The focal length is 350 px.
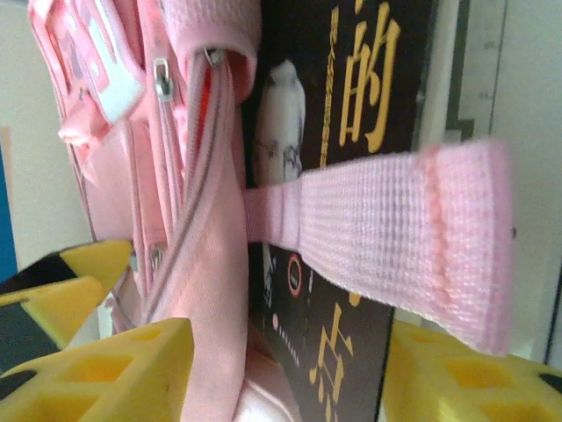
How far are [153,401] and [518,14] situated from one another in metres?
0.13

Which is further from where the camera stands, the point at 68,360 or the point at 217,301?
the point at 217,301

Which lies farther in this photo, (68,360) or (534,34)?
(534,34)

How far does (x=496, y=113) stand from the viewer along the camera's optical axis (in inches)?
3.99

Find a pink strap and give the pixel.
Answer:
[395,255]

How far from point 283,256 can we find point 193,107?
0.07m

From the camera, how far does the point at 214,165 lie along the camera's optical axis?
0.14 metres

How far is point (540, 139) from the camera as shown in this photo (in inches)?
3.68

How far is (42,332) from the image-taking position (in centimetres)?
19.2

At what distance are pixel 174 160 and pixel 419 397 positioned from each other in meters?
0.14

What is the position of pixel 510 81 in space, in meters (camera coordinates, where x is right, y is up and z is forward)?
(0.066, 0.037, 0.098)

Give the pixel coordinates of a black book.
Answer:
(351,105)

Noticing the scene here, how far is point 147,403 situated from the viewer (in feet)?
0.22

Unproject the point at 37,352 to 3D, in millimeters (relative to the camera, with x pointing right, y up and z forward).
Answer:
(-136, -79, 192)

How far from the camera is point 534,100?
0.307 feet

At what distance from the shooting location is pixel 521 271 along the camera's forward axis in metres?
0.10

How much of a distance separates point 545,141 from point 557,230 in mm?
25

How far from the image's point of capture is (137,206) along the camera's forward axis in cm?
20.4

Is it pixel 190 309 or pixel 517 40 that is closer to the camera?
pixel 517 40
